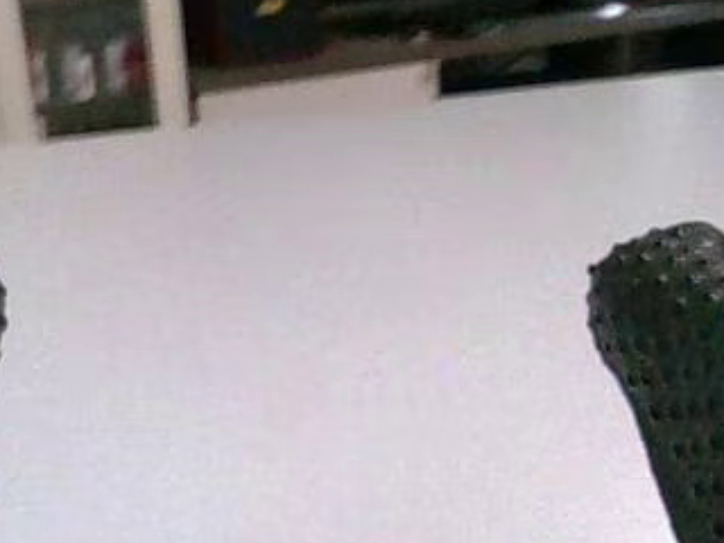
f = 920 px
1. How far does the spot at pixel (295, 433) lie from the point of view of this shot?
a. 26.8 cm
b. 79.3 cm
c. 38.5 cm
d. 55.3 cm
c. 38.5 cm
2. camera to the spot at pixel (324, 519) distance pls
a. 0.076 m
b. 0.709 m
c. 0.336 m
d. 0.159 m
c. 0.336 m
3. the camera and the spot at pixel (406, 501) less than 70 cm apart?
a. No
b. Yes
b. Yes
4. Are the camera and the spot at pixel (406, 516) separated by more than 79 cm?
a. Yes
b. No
b. No
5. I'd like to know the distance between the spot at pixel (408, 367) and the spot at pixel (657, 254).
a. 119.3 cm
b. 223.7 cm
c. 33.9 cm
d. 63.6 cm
c. 33.9 cm
